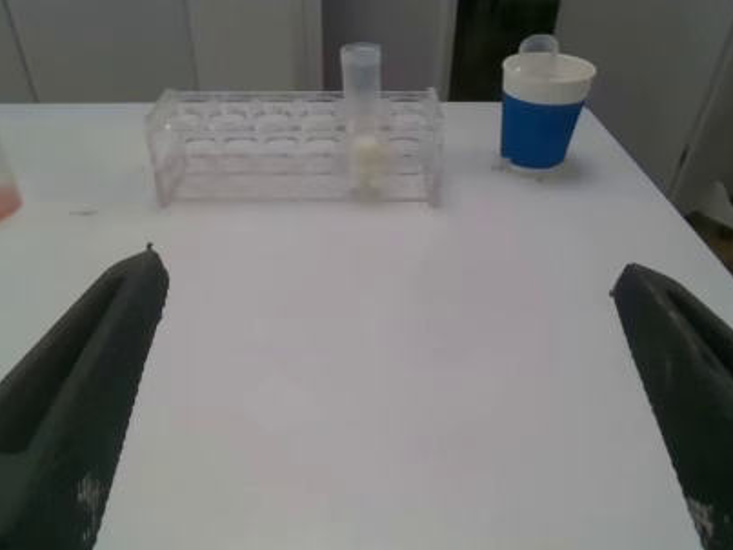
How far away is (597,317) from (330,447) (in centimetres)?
19.9

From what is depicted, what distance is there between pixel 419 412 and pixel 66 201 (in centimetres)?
36.9

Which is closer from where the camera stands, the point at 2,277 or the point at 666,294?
the point at 666,294

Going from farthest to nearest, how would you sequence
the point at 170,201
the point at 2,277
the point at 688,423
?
the point at 170,201, the point at 2,277, the point at 688,423

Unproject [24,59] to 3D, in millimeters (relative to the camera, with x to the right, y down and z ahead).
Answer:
(-797, -502, 1357)

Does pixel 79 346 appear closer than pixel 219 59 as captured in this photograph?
Yes

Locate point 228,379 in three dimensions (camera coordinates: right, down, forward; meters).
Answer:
(-0.081, 0.061, 0.339)

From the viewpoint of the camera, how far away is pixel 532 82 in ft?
1.650

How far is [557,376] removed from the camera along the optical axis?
0.346 metres

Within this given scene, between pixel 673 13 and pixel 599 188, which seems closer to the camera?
pixel 599 188

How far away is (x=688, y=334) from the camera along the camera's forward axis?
0.096m

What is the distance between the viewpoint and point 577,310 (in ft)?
1.292

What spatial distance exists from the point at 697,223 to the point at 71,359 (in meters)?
1.990

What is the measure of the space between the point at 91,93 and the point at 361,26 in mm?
661

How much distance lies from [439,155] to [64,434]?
443mm

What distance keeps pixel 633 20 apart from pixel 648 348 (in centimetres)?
161.5

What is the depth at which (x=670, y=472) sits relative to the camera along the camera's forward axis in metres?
0.294

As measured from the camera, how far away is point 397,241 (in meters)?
0.458

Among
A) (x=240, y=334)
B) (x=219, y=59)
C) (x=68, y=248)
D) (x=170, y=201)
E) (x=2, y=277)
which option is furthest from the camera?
(x=219, y=59)

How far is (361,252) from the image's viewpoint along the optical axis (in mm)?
446

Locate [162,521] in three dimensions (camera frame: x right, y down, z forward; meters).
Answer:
(-0.095, 0.115, 0.266)

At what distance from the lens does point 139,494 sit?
27.7 cm

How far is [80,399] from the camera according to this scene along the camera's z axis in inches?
3.38
